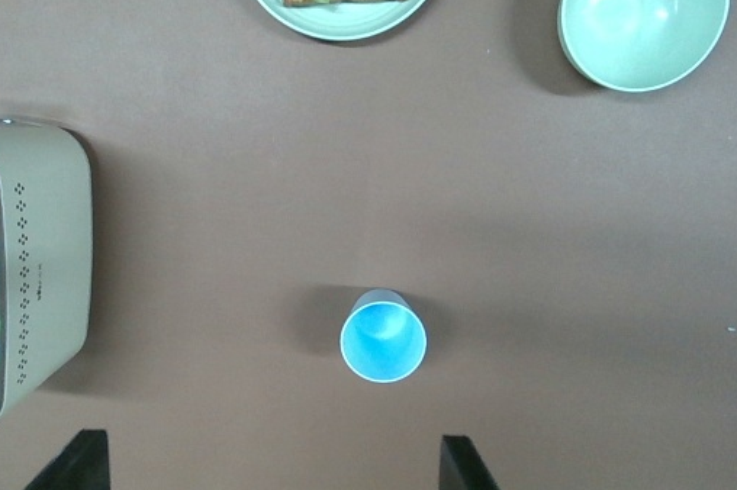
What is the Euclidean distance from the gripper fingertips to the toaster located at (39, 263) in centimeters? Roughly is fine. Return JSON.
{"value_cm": 37}
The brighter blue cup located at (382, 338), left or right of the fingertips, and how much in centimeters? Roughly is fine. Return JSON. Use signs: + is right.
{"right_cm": 8}
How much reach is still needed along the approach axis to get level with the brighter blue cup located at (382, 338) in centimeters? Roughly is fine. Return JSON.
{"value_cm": 40}
